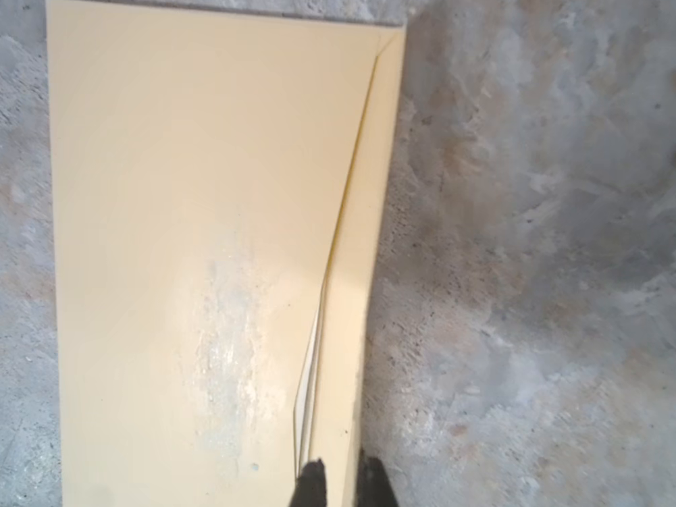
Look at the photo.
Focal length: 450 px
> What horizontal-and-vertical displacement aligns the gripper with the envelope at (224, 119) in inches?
left 1.3 inches, up 2.1 inches
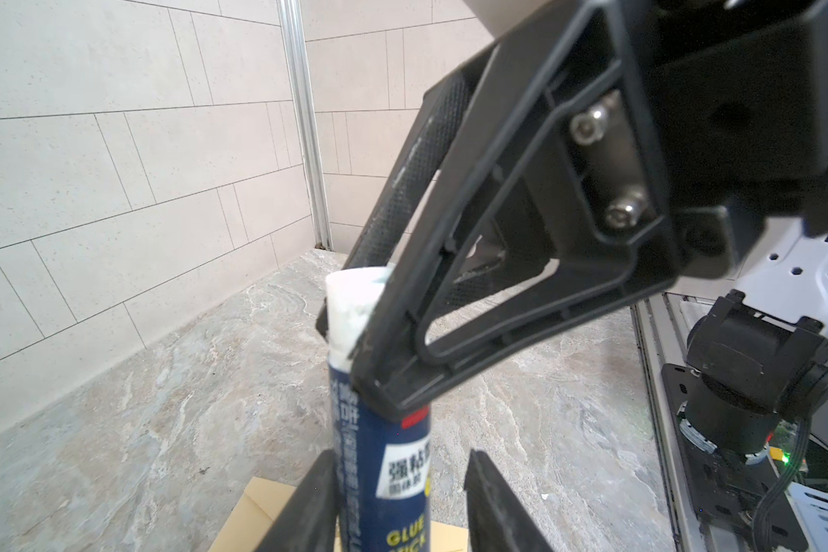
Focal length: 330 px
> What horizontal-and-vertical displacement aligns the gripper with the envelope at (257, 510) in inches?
left 5.3 inches, down 9.6 inches
